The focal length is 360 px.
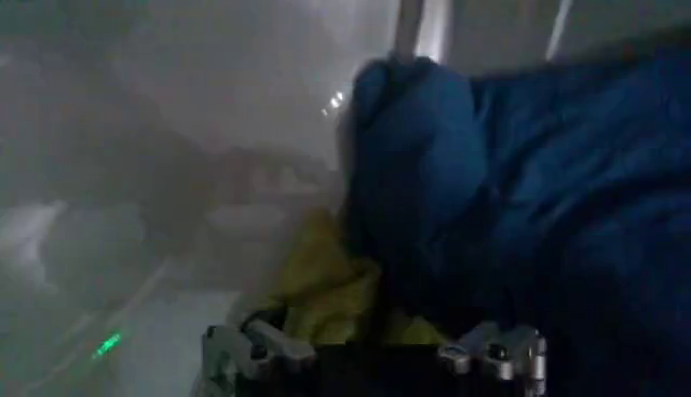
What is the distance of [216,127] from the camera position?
16.0 centimetres

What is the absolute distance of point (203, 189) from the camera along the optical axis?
16.3 cm

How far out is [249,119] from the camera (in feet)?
0.551

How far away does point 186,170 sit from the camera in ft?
0.513

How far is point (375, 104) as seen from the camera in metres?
0.207

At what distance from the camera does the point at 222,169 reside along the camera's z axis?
16.7 cm

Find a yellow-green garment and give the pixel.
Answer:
(325, 291)
